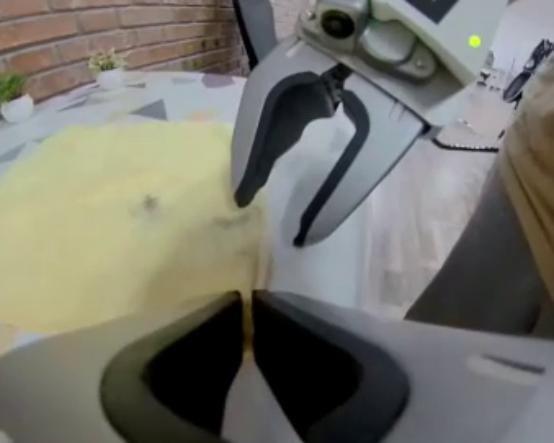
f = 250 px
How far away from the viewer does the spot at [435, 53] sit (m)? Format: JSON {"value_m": 0.091}
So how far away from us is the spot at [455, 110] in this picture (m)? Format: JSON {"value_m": 0.106}
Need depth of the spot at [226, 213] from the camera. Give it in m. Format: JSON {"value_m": 0.179}
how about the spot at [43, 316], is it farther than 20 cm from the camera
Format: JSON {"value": false}
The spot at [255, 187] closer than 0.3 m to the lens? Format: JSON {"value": true}
